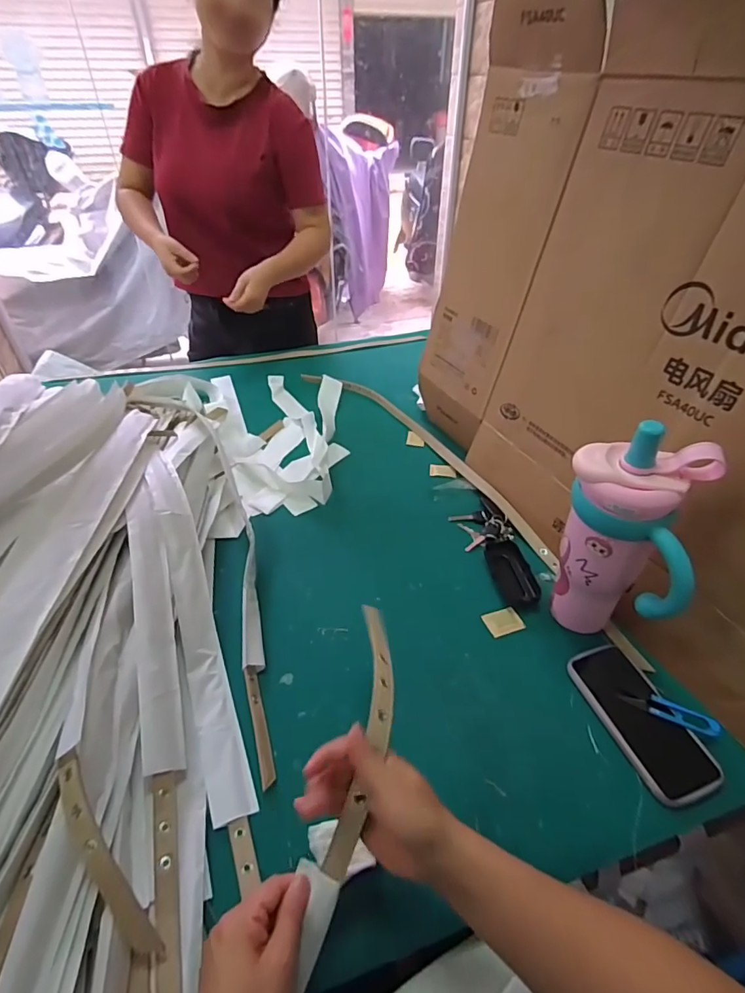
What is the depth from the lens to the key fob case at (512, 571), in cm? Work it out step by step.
Edge pixels: (493, 539), (528, 609)
Actual size across the line of sight ≈ 11.5 cm
Size in the image = √((528 - 493)² + (609 - 539)²) = 78 px
Focal length ≈ 490 px
Depth = focal length × actual size / size in the image = 490 × 11.5 / 78 = 72.2 cm
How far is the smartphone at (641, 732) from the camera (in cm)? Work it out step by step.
Edge pixels: (591, 649), (700, 801)
Actual size across the line of sight ≈ 21.1 cm
Size in the image = √((700 - 591)² + (801 - 649)²) = 187 px
Depth = focal length × actual size / size in the image = 490 × 21.1 / 187 = 55.3 cm
